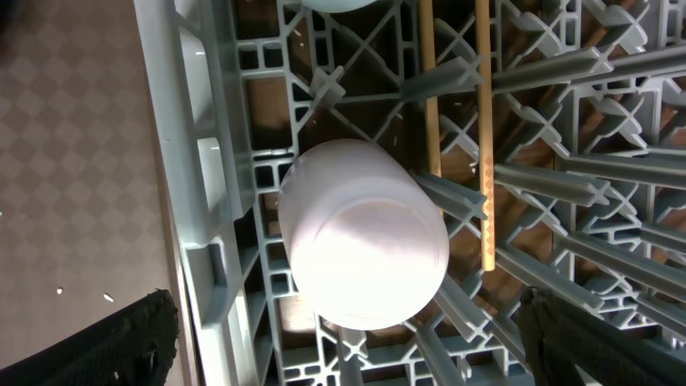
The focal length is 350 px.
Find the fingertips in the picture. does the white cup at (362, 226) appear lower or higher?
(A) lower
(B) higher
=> B
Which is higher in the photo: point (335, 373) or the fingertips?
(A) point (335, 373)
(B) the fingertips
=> B
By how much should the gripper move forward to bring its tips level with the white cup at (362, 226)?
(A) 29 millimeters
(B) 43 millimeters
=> A
